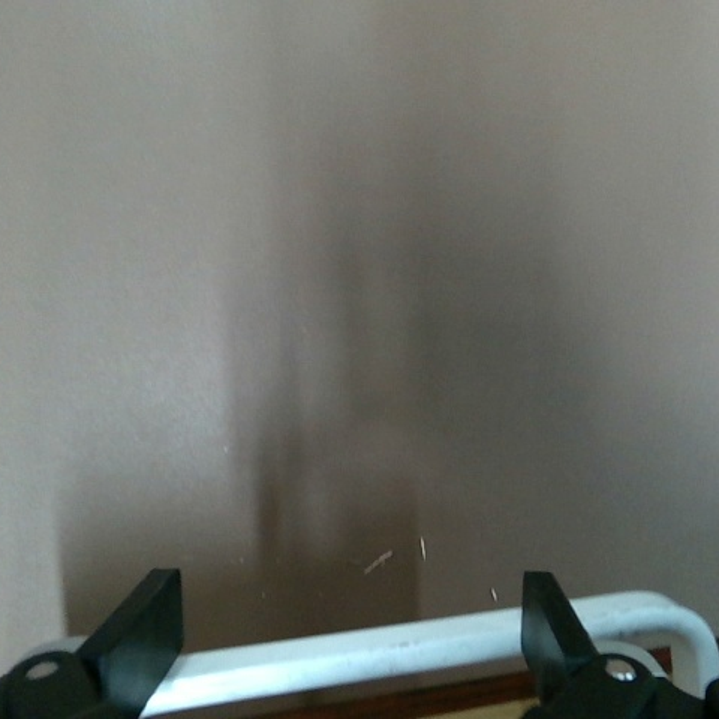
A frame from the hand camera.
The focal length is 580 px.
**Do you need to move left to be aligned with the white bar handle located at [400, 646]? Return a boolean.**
False

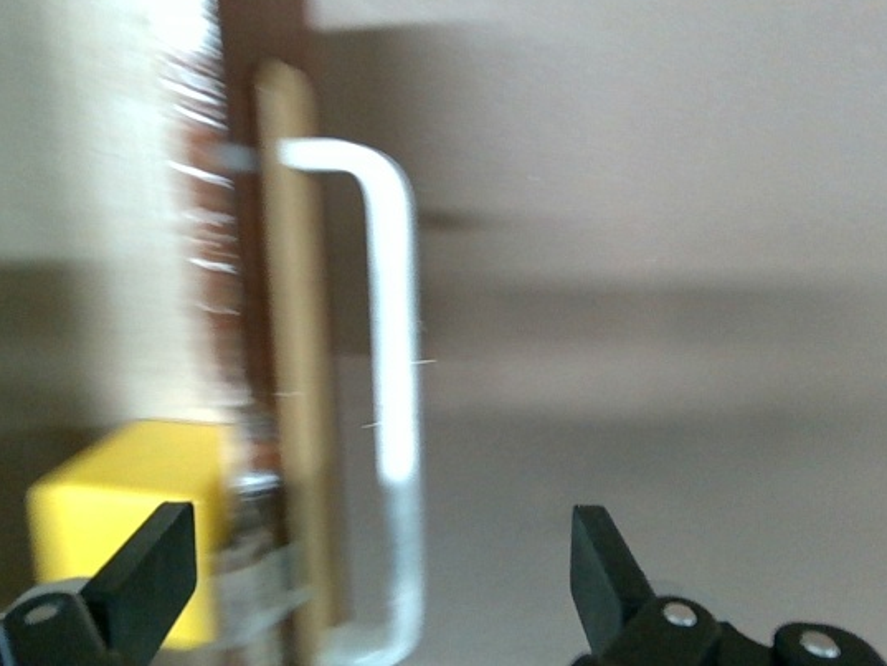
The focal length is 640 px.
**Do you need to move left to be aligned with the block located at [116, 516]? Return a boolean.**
True

